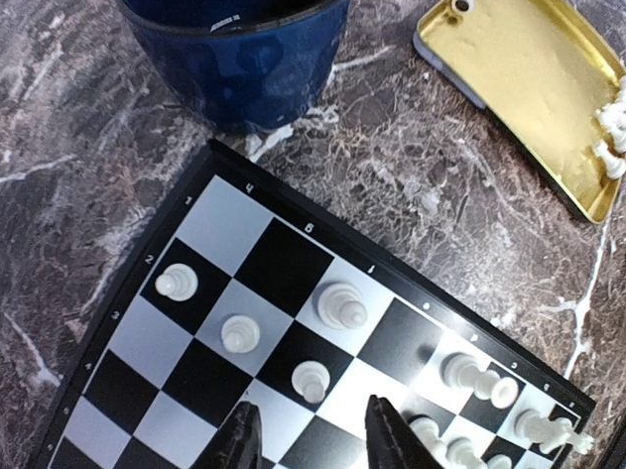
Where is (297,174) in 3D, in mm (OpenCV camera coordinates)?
(-8, -30, 166)

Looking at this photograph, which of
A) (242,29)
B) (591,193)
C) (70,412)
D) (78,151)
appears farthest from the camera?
(591,193)

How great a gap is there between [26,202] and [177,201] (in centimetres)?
11.0

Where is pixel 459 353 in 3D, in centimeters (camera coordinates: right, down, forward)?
(7.0, 5.6, 14.5)

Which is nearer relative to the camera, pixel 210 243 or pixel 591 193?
pixel 210 243

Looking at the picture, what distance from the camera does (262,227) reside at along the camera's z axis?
145mm

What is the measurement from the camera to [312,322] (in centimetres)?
14.2

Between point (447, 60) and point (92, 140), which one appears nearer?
point (92, 140)

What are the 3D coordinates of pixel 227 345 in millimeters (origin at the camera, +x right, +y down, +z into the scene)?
(-35, 46, 133)

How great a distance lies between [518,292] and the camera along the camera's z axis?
169 mm

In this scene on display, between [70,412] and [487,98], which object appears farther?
[487,98]

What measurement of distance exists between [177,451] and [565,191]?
25.3 cm

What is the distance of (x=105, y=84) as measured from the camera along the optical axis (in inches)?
6.47

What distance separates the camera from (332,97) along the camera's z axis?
0.568 feet

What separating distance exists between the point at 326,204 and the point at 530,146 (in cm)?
13.6

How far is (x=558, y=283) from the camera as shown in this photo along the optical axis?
6.75 inches

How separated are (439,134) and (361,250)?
0.278 feet

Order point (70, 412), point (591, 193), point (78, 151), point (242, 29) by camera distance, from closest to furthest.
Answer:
1. point (242, 29)
2. point (70, 412)
3. point (78, 151)
4. point (591, 193)

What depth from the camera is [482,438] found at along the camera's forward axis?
0.140 m

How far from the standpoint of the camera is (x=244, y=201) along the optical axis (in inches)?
5.74

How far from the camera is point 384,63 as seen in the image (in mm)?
179

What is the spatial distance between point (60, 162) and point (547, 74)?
0.326 meters

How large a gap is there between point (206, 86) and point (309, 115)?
69 mm
